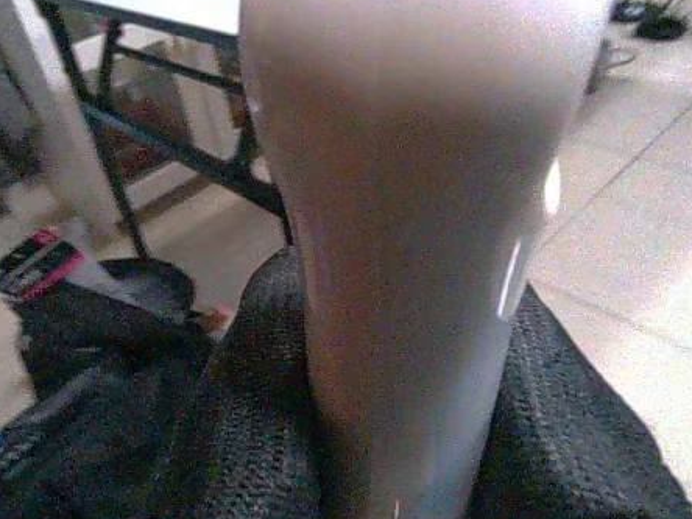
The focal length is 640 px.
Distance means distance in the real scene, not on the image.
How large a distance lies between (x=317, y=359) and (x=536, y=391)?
0.02 meters

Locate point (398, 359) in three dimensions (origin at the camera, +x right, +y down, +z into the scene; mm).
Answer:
(4, 9, 56)

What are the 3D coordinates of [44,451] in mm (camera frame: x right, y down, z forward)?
(-390, 248, 819)

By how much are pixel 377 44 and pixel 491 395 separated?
35mm

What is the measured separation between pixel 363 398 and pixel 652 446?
2.9 centimetres

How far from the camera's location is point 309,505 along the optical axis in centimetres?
5.9

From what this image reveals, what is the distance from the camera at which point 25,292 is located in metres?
0.91

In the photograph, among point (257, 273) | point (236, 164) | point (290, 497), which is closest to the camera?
point (290, 497)

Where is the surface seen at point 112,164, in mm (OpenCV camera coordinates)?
(-430, -174, 1158)

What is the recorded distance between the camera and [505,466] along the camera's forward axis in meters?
0.06

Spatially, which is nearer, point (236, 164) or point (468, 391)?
point (468, 391)

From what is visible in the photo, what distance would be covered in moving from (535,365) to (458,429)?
12 mm

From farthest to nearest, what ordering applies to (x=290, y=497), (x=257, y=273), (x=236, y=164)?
1. (x=236, y=164)
2. (x=257, y=273)
3. (x=290, y=497)

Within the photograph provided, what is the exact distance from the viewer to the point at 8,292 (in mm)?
898

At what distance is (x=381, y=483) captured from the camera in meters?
0.07

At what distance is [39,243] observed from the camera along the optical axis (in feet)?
2.91

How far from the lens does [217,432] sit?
60 millimetres

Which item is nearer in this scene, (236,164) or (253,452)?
(253,452)

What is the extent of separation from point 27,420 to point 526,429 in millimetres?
885

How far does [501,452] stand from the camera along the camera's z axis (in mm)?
64

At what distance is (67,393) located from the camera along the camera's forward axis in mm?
840
